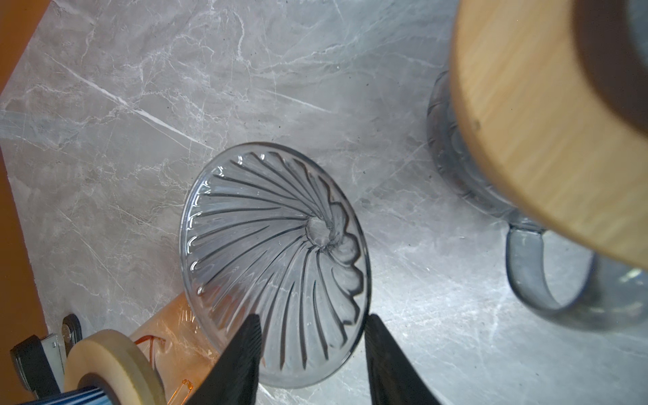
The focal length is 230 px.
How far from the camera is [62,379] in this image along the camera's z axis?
347 millimetres

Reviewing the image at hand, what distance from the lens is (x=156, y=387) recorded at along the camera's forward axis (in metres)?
0.137

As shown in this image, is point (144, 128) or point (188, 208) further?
point (144, 128)

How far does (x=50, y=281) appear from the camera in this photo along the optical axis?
394mm

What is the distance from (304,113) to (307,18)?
69 millimetres

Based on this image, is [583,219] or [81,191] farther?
[81,191]

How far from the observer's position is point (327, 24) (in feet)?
0.570

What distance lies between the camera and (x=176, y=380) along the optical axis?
0.518 ft

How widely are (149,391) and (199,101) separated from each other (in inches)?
8.69

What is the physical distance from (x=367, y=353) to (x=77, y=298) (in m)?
0.489

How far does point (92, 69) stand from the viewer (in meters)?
0.301

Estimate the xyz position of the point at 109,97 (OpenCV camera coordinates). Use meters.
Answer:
(-0.265, -0.119, 0.291)

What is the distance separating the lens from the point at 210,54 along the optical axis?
0.221 metres

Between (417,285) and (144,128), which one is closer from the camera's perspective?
(417,285)

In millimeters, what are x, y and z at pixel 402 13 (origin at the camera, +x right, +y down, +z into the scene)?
(58, -115, 153)

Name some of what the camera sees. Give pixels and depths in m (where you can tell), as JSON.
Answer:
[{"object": "grey carafe", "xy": [522, 270]}, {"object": "worktop", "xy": [105, 140], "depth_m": 0.300}, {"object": "clear glass dripper", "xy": [273, 241]}]

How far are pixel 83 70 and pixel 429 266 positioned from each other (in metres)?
0.471

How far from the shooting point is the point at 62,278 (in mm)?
374
